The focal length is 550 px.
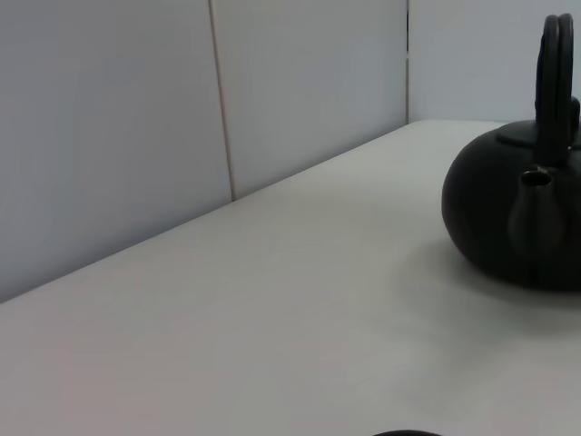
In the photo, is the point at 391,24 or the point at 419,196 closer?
the point at 419,196

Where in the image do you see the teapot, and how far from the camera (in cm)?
[513, 218], 28.8 cm

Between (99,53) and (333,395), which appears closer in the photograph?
(333,395)

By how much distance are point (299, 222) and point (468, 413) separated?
0.265 meters

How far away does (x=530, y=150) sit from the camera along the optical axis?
1.045 ft

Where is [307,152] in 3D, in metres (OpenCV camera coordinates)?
(0.027, -0.081, 0.659)

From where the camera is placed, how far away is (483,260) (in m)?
0.343

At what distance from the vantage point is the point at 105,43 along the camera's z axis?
16.68 inches

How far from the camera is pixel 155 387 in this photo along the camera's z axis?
283mm

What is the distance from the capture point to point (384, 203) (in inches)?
20.33

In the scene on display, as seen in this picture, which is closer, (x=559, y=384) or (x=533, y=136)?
(x=559, y=384)

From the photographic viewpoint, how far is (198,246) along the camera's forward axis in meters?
0.456

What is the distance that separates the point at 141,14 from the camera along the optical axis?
1.459 feet

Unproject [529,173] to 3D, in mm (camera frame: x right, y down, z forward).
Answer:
(116, -22, 263)

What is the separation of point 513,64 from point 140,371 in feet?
2.180

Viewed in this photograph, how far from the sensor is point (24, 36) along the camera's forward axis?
0.375m

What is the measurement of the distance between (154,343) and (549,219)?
224mm

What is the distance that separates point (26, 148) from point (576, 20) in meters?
0.652
